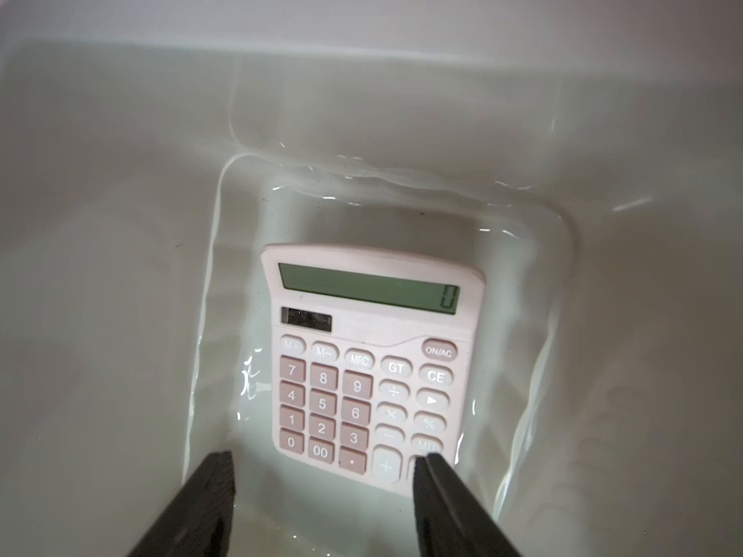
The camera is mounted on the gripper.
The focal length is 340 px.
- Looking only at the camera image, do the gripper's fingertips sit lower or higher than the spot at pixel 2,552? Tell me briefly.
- The gripper's fingertips are higher in the camera image.
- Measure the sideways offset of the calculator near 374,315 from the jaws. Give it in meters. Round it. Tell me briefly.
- Relative to the jaws, the side-to-side position of the calculator near 374,315 is 0.02m right.
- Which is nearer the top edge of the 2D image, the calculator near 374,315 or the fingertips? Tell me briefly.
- The calculator near 374,315 is closer to the top edge than the fingertips.
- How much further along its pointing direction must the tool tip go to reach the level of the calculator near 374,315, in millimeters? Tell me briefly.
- Along the tool axis, the calculator near 374,315 sits beyond the tool tip by 93mm.
